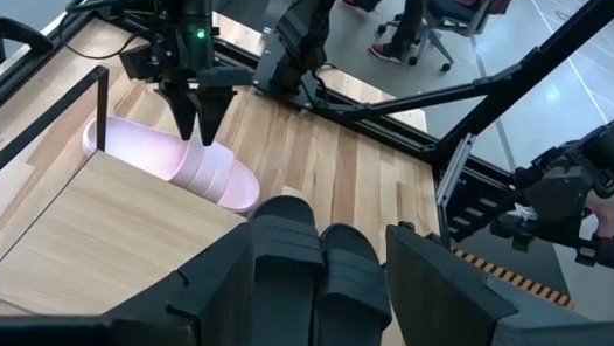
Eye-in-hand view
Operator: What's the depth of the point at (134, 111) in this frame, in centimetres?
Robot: 58.6 cm
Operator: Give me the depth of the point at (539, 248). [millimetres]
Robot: 2384 mm
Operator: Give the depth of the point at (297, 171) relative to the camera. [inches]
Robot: 25.9 in
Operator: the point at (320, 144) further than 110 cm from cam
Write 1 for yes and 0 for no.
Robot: 0
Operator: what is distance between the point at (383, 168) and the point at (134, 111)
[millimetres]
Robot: 469 mm
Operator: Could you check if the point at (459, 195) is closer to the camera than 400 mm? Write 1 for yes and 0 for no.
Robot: 0
